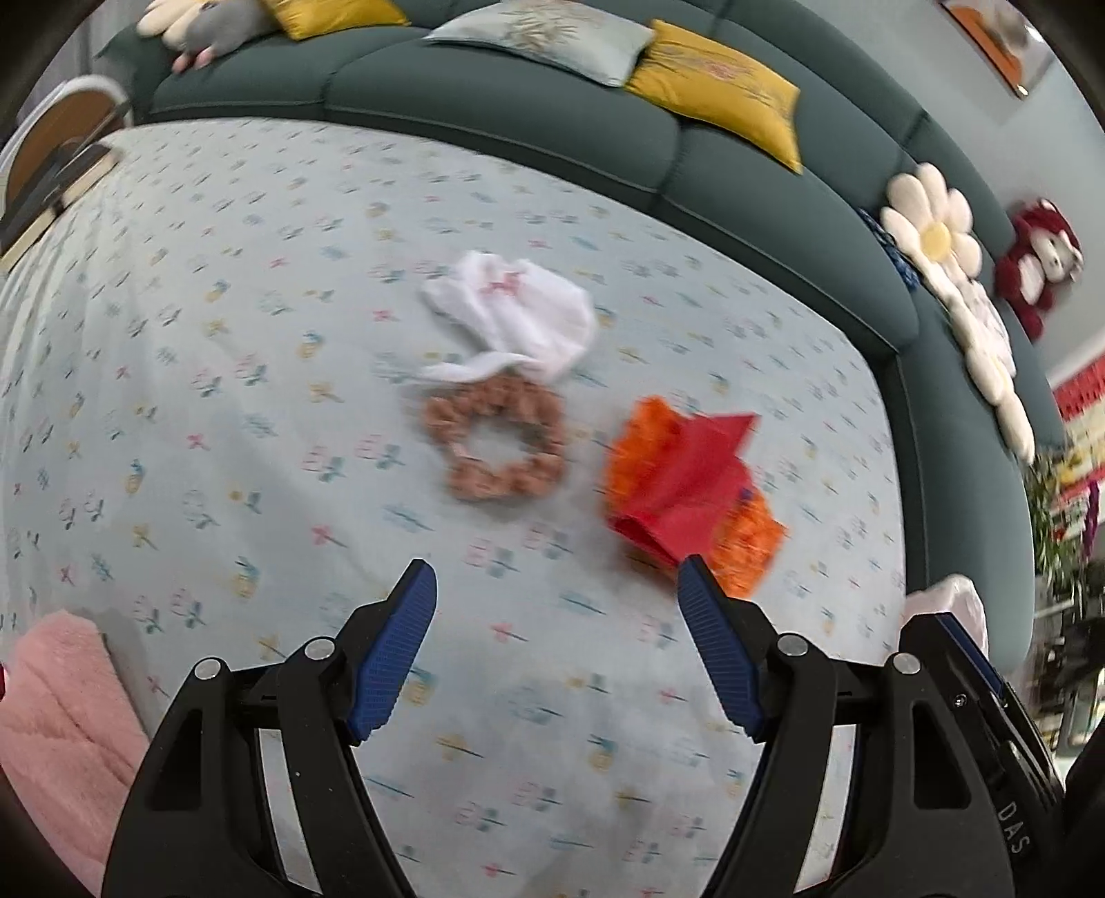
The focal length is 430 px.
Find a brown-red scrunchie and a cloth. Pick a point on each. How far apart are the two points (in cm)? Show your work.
Brown-red scrunchie: pixel (527, 403), depth ≈ 22.2 cm
Cloth: pixel (535, 322), depth ≈ 24.3 cm
Difference across the image ≈ 5.0 cm
Depth difference = 24.3 − 22.2 = 2.1 cm
Total distance = √(difference across the image² + depth difference²) = √(5.0² + 2.1²) = 5.4 cm
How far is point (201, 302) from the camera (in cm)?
19.9
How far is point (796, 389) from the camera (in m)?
0.33
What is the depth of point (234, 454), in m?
0.18
